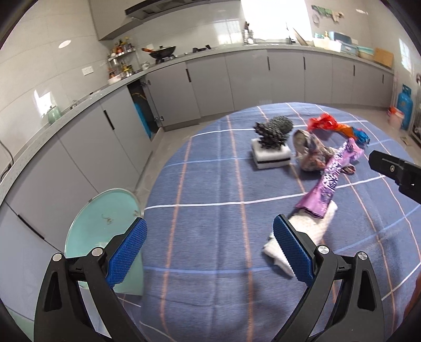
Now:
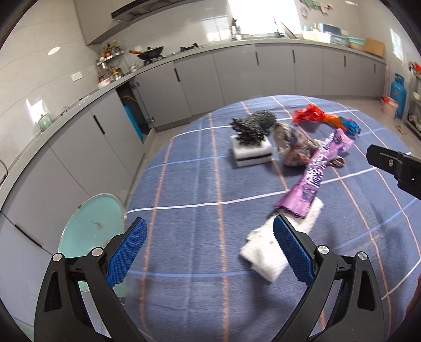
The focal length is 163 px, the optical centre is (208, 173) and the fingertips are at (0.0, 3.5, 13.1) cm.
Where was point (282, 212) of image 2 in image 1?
[303, 212]
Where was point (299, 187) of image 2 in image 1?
[317, 190]
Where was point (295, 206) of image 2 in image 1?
[315, 206]
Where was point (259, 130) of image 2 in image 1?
[280, 135]
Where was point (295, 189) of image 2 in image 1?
[314, 191]
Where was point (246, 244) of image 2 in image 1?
[269, 242]
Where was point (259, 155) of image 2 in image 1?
[278, 158]
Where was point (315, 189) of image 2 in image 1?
[331, 192]
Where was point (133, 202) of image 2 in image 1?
[151, 198]
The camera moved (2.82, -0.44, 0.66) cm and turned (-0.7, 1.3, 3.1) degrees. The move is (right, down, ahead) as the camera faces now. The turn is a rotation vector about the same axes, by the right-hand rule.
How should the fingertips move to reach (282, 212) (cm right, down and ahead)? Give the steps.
Same point in image 1: (303, 212)
Lens distortion: too large to triangulate
Depth ≈ 15.4 cm
Right of the camera ≈ 7.8 cm
Down from the camera ≈ 4.2 cm
From the fingertips = (right, down, depth) − fingertips = (7.8, 4.2, 15.4) − (0.0, 3.5, 13.1) = (7.8, 0.7, 2.3) cm
Between the fingers? no
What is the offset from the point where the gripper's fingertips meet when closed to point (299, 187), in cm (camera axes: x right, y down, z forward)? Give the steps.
Same point in image 1: (317, 190)
Lens distortion: too large to triangulate
Depth ≈ 15.8 cm
Right of the camera ≈ 10.0 cm
Down from the camera ≈ 1.6 cm
From the fingertips = (right, down, depth) − fingertips = (10.0, 1.6, 15.8) − (0.0, 3.5, 13.1) = (10.0, -1.9, 2.7) cm
Between the fingers? no
